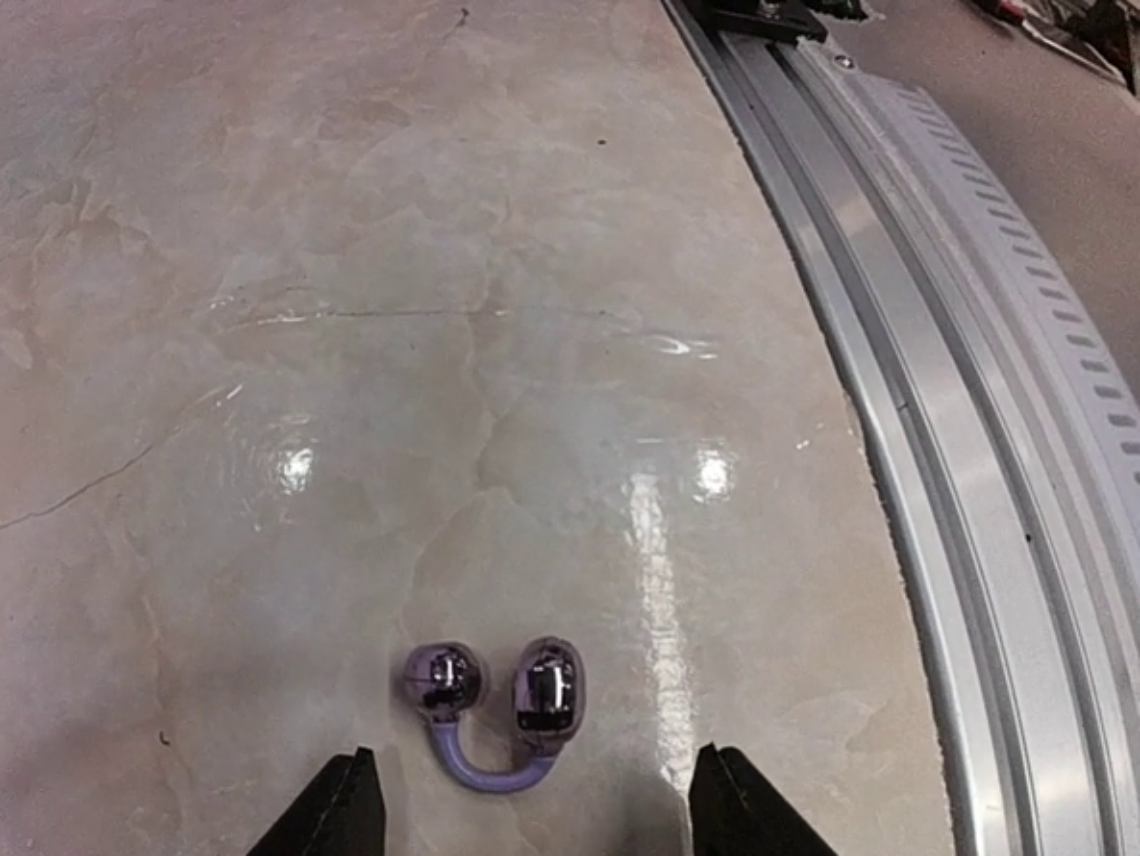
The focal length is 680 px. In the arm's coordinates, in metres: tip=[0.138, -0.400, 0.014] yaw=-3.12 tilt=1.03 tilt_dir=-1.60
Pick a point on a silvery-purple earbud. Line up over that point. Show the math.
Silvery-purple earbud: at (548, 695)
Where the gripper would land: (531, 787)
Error right in the image ≈ 0.002 m
Error up in the image ≈ 0.013 m
Image right, in the arm's axes = (cos(yaw), sin(yaw)) = (cos(-3.12), sin(-3.12)) = (-1.000, -0.022)
Image up, in the arm's axes = (-sin(yaw), cos(yaw)) = (0.022, -1.000)
Move = error right × image right + error up × image up = 0.002 × (-1.000, -0.022) + 0.013 × (0.022, -1.000) = (-0.002, -0.013) m
New position = tip + move = (0.138, -0.400) + (-0.002, -0.013) = (0.136, -0.413) m
Distance to move = √((-0.002)² + (-0.013)²) = 0.013 m
Lined up to begin with (within 0.02 m)? 0.013 < 0.02, so yes
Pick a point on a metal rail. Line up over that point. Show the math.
Metal rail: at (985, 466)
Where the gripper would land: (531, 787)
Error right in the image ≈ 0.118 m
Error up in the image ≈ 0.065 m
Image right, in the arm's axes = (cos(yaw), sin(yaw)) = (cos(-3.12), sin(-3.12)) = (-1.000, -0.022)
Image up, in the arm's axes = (-sin(yaw), cos(yaw)) = (0.022, -1.000)
Move = error right × image right + error up × image up = 0.118 × (-1.000, -0.022) + 0.065 × (0.022, -1.000) = (-0.117, -0.068) m
New position = tip + move = (0.138, -0.400) + (-0.117, -0.068) = (0.021, -0.468) m
Distance to move = √((-0.117)² + (-0.068)²) = 0.135 m
Lined up to begin with (within 0.02 m)? 0.135 ≥ 0.02, so no
